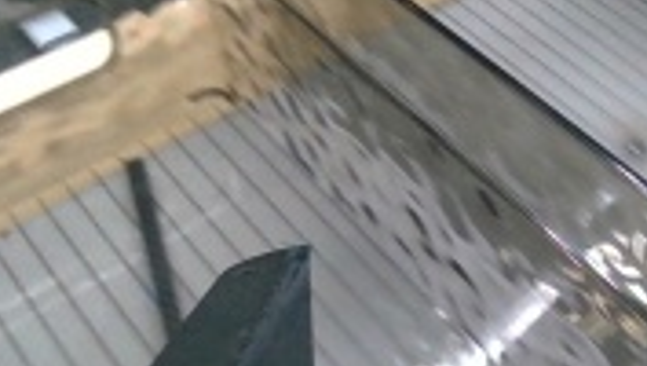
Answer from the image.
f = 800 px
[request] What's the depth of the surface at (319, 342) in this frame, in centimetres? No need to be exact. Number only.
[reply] 25
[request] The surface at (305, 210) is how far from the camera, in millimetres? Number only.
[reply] 284
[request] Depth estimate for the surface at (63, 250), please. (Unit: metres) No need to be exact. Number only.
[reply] 0.28
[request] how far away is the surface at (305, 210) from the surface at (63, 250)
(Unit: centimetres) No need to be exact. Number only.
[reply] 8
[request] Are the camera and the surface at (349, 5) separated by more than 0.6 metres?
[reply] no
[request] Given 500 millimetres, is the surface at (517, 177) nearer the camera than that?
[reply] yes
